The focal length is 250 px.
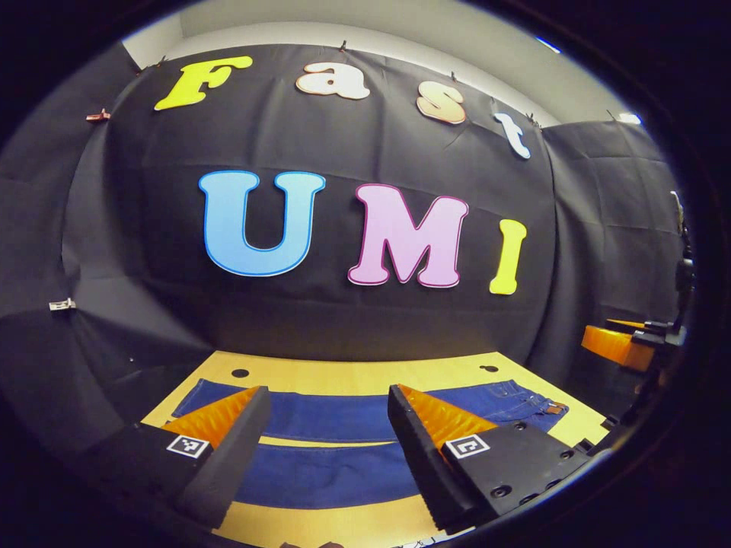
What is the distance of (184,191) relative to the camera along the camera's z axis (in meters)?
0.483

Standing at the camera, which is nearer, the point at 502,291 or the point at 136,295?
the point at 136,295

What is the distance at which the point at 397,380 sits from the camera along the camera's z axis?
0.677m

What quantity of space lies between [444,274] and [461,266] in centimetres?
7.1

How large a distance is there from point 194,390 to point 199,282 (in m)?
0.340

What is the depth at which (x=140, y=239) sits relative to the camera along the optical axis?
18.61 inches

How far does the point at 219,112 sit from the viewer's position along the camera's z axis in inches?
17.64

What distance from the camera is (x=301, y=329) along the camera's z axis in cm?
68.3

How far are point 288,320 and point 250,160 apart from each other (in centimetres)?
51.6

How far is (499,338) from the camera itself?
34.71 inches

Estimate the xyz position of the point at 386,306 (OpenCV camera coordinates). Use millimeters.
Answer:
(64, 109, 722)

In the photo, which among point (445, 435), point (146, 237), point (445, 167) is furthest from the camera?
point (445, 167)

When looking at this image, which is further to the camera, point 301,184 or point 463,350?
point 463,350

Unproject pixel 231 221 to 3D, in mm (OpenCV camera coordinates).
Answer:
(-338, -155, 540)

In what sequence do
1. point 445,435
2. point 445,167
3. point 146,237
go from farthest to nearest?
point 445,167 > point 146,237 > point 445,435

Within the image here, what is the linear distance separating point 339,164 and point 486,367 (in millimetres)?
907

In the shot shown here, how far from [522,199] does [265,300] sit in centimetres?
99.2

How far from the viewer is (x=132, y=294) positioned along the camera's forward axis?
48.7 centimetres

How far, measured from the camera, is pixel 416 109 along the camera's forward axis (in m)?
0.602

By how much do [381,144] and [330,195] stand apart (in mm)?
229

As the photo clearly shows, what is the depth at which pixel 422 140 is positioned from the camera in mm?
626

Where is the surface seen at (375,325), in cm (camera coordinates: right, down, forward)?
(3.2, 17.8, 73.1)

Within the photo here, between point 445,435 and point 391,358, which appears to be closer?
point 445,435
